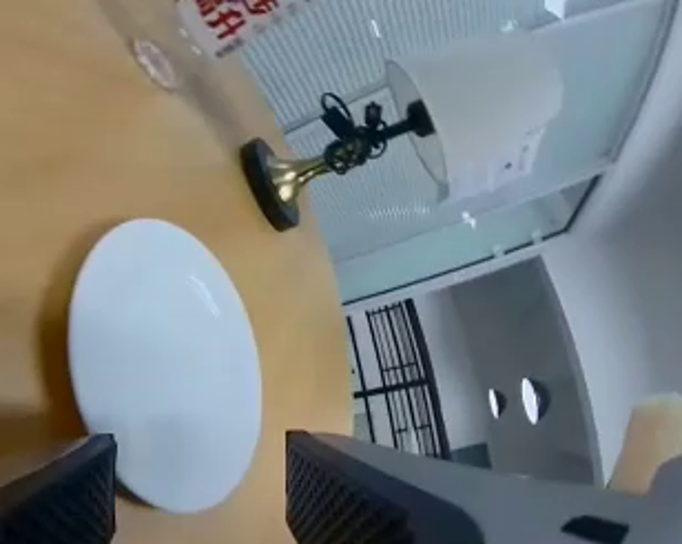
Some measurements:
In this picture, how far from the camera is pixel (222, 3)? ~20.6 centimetres
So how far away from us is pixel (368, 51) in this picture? ~92.2 centimetres
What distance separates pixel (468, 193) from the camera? ~174.6 centimetres
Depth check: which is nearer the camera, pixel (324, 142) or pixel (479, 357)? pixel (324, 142)
